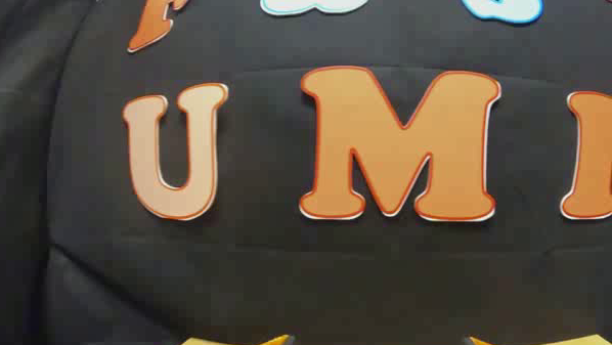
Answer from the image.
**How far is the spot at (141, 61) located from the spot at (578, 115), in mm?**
1012

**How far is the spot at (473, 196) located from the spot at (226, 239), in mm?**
522

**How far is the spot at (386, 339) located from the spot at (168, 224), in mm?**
586

